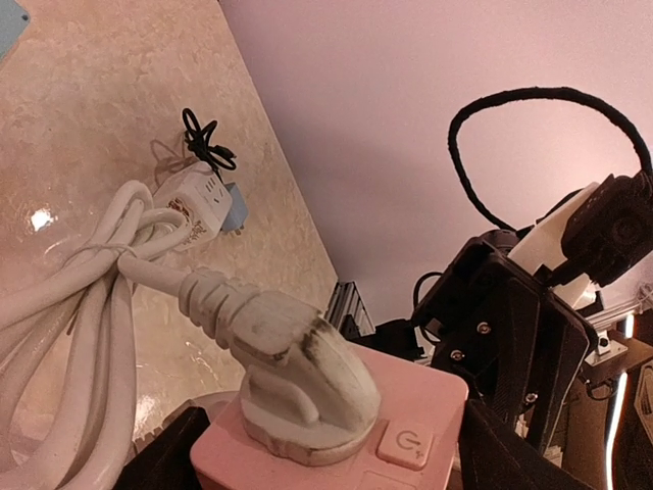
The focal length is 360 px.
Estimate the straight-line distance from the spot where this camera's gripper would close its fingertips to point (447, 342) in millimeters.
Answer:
101

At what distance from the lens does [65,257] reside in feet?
0.70

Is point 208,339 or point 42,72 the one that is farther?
point 208,339

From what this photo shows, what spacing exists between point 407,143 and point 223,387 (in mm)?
552

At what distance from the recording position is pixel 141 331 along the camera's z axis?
0.861 feet

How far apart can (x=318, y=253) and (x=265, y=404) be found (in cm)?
61.7

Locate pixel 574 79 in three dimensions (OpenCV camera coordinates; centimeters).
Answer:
(49.2, -33.1, 54.6)

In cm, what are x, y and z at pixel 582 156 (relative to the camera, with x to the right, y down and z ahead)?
(52.3, -18.3, 59.8)

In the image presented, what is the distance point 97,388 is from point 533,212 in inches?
30.37

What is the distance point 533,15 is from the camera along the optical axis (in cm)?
52.4

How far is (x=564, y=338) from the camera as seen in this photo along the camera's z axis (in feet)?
0.47

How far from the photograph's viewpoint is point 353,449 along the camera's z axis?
7.2 cm

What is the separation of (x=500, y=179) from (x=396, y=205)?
0.732 feet

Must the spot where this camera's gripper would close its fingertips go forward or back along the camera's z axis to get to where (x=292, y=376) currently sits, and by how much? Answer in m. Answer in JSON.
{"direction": "back", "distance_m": 0.024}

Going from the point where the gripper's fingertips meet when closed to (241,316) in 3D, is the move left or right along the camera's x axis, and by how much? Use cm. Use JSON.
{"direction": "left", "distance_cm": 2.0}

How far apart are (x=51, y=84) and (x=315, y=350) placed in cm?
31.3

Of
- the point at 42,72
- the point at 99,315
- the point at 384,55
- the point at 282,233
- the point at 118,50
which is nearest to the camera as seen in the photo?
the point at 99,315

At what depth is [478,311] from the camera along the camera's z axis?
0.17 metres

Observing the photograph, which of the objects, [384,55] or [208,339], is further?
[384,55]

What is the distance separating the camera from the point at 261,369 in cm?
7.3

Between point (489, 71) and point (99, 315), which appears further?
point (489, 71)

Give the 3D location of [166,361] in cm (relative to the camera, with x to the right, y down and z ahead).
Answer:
(-13.8, 10.0, 27.8)

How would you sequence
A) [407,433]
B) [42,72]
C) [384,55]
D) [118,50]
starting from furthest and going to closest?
[384,55]
[118,50]
[42,72]
[407,433]

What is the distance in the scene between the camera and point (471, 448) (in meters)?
0.08

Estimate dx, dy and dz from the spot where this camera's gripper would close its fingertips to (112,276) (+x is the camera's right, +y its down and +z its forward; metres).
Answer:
(-0.079, -0.040, 0.020)

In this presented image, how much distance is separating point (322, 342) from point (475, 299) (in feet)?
0.42

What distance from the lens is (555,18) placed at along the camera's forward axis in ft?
1.68
